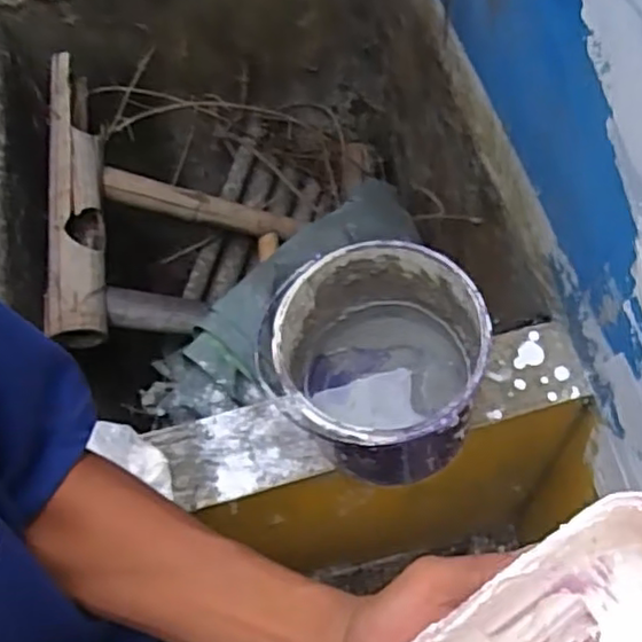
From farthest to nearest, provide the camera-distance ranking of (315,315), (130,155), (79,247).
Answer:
(130,155) → (79,247) → (315,315)

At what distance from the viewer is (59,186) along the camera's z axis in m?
1.142

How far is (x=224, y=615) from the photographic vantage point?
15.03 inches

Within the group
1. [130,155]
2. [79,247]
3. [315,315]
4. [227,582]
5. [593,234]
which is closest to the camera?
[227,582]

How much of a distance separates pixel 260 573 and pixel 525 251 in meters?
0.604

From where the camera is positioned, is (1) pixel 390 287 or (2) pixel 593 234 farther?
(1) pixel 390 287

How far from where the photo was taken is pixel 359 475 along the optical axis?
0.724 metres

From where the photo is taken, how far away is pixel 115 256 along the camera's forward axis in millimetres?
1864

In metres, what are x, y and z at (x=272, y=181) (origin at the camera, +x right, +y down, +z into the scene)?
(-0.101, -0.295, 1.555)

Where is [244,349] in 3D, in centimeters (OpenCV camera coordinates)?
(-11.2, 4.1, 110.8)

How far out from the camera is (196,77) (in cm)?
139.8

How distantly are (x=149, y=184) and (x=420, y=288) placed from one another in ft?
2.233

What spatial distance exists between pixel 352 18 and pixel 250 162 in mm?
357

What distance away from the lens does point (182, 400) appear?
116.0cm

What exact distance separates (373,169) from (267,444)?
0.962m

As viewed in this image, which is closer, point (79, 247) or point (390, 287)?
point (390, 287)

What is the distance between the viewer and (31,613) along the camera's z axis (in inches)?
13.66

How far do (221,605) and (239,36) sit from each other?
117.5cm

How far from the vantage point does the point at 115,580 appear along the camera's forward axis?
1.286ft

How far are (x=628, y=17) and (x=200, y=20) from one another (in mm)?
965

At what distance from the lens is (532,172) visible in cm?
80.8

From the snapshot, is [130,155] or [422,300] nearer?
[422,300]

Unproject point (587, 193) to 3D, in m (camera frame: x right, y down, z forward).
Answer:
(0.245, -0.118, 0.662)
